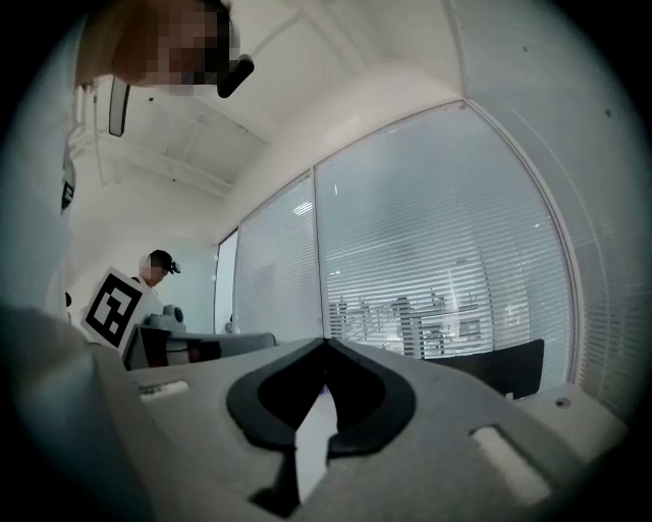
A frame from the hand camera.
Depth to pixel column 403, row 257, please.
Pixel column 403, row 257 is at a depth of 624 millimeters.
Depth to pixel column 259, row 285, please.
Pixel column 259, row 285 is at a depth of 1183 millimeters.
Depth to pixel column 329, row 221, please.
Pixel column 329, row 221 is at a depth of 894 millimeters.
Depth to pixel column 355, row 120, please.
Pixel column 355, row 120 is at a depth of 941 millimeters.
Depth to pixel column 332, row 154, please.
Pixel column 332, row 154 is at a depth of 994 millimeters.
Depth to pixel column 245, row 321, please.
Pixel column 245, row 321 is at a depth of 1236 millimeters.
